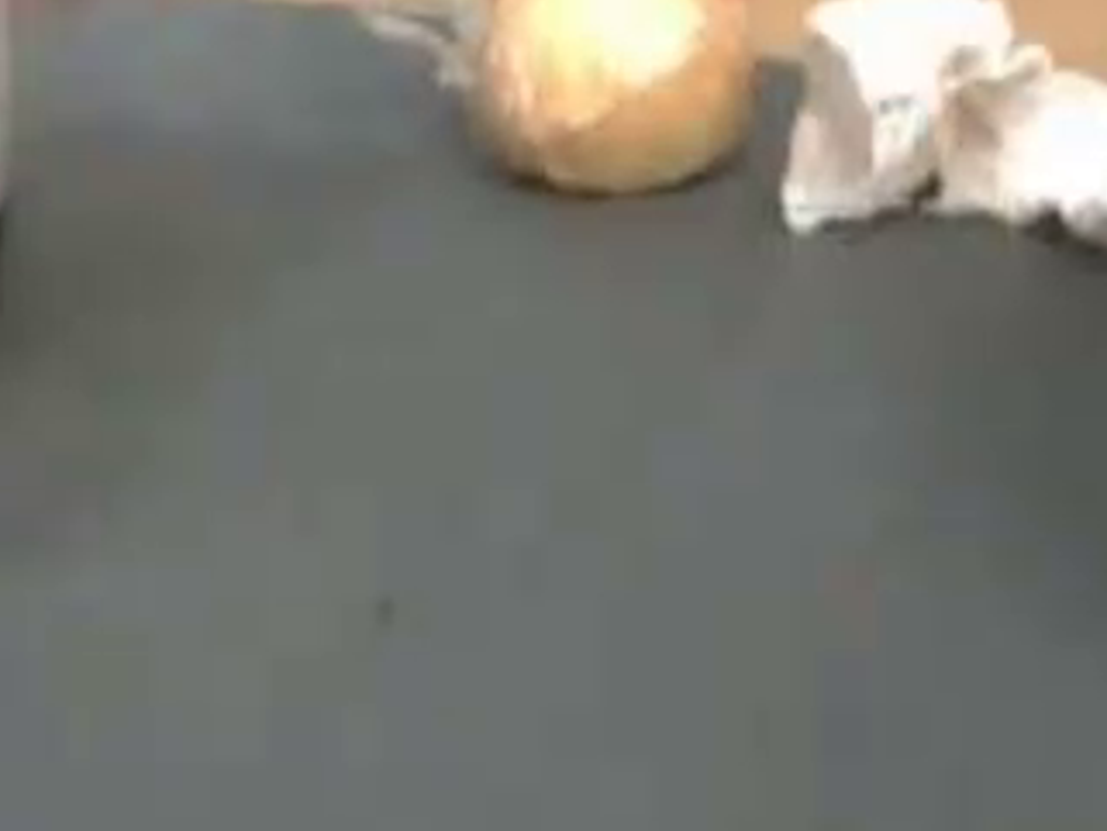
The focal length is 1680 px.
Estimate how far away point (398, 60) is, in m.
0.593
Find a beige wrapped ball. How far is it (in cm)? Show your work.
Location: (601, 49)
Endpoints: (483, 2), (748, 100)
Size in pixels = sqrt((748 - 483)**2 + (100 - 2)**2) = 283 px
Physical size ~ 7.7 cm
Distance = focal length * physical size / size in pixels = 1680 * 7.7 / 283 = 45.7 cm
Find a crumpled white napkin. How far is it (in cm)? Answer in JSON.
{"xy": [994, 122], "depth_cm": 43.8}
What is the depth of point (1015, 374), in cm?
37.6
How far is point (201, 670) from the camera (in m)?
0.295
